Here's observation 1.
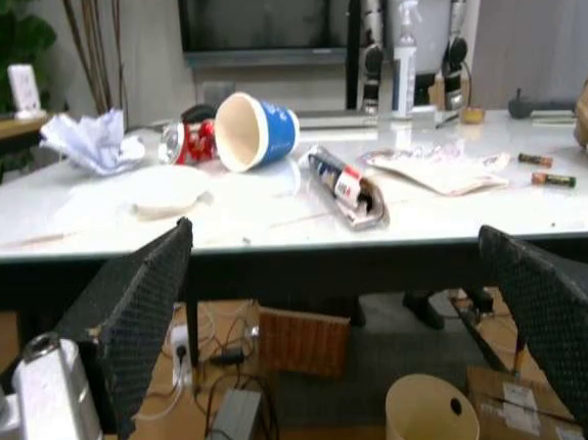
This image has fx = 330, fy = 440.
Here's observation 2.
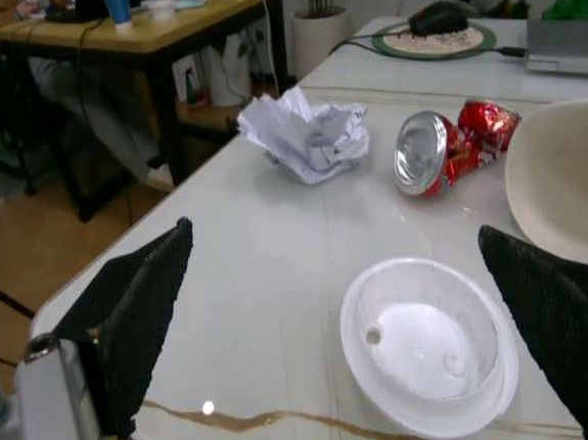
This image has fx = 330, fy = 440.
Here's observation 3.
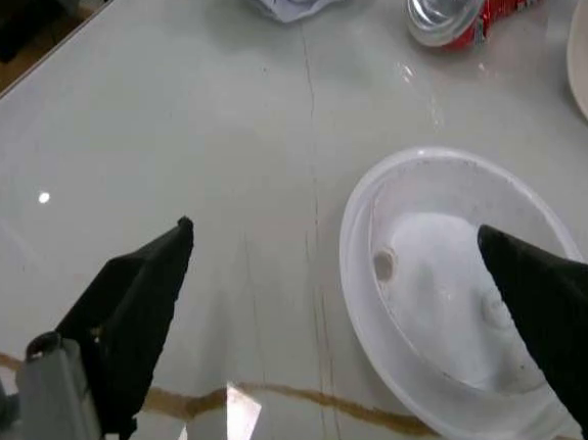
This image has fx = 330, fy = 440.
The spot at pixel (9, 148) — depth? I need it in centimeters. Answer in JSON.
{"result_cm": 17.6}
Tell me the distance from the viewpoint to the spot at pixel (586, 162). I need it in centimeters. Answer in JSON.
{"result_cm": 16.4}
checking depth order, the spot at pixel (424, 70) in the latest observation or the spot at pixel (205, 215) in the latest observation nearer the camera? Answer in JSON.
{"result": "spot at pixel (205, 215) in the latest observation"}
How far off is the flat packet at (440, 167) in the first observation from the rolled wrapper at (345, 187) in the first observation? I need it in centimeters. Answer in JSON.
{"result_cm": 17.5}
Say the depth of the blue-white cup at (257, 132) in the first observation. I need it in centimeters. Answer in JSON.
{"result_cm": 49.3}
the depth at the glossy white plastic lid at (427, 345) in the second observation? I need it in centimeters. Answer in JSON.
{"result_cm": 19.4}
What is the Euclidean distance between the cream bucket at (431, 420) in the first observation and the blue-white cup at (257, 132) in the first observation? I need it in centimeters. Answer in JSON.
{"result_cm": 82.7}
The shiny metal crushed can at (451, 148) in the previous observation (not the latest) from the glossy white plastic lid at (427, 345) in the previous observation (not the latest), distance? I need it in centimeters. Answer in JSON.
{"result_cm": 15.5}
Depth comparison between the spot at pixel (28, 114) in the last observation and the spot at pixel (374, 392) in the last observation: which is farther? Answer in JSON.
{"result": "spot at pixel (28, 114) in the last observation"}
